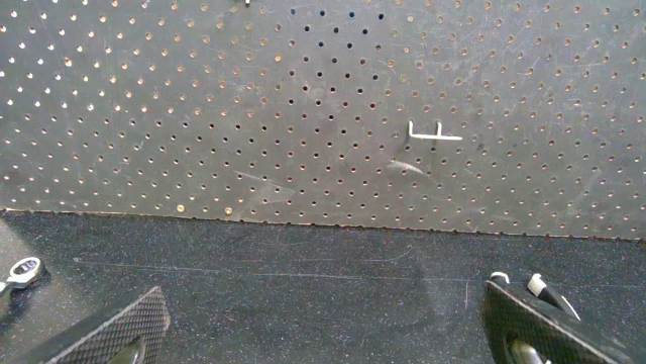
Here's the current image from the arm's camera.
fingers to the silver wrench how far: 32.0 cm
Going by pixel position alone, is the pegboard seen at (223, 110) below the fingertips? No
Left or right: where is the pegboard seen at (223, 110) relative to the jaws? Left
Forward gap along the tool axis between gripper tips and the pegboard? 23.9 cm
